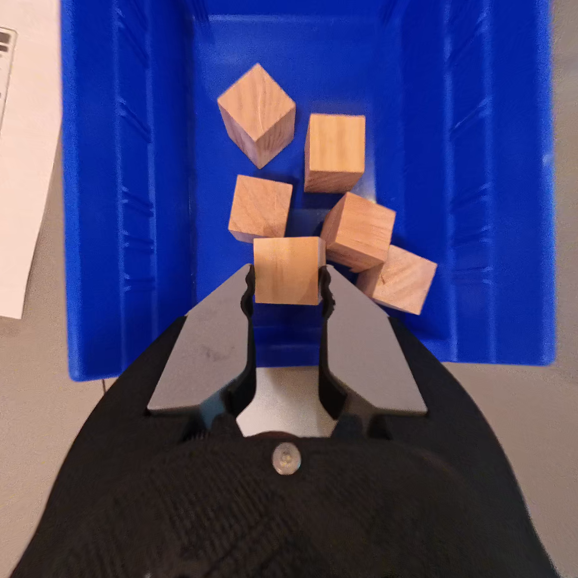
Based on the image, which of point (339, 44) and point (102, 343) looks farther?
point (339, 44)

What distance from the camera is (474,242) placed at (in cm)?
14.4

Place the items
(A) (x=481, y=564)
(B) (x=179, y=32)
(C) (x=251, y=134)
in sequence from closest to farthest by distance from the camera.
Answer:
(A) (x=481, y=564) < (C) (x=251, y=134) < (B) (x=179, y=32)

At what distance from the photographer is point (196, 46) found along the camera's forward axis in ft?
0.664

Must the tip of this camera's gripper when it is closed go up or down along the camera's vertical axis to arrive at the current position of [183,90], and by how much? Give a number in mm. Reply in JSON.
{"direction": "up", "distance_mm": 147}

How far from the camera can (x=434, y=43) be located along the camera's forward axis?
171mm

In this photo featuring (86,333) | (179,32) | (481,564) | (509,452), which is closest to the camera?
(481,564)

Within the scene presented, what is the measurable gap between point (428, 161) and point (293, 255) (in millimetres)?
132

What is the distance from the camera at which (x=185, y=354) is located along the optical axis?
0.078 meters

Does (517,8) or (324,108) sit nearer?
(517,8)

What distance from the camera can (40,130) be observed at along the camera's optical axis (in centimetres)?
19.9

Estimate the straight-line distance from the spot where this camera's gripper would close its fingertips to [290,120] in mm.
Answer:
111

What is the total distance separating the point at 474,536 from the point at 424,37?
10.86 inches

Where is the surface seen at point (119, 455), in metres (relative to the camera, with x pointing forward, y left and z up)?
(0.054, 0.037, -0.037)

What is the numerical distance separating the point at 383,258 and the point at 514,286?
66 millimetres

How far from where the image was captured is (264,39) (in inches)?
8.06

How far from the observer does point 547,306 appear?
112mm

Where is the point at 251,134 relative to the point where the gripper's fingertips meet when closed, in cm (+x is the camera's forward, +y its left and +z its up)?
(1.2, 2.5, 9.1)

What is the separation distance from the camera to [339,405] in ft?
0.235

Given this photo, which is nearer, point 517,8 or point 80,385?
point 517,8

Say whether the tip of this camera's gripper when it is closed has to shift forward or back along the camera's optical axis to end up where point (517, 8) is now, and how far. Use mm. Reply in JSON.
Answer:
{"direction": "back", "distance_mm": 34}

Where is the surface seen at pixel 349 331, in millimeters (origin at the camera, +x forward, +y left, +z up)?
(87, -22, -15)

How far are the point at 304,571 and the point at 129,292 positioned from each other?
0.442ft

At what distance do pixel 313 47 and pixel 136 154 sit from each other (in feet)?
0.593

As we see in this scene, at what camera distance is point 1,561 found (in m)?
0.198

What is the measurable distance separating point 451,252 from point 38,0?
380 millimetres

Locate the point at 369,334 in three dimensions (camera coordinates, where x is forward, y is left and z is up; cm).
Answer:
(8.5, -2.8, -1.6)
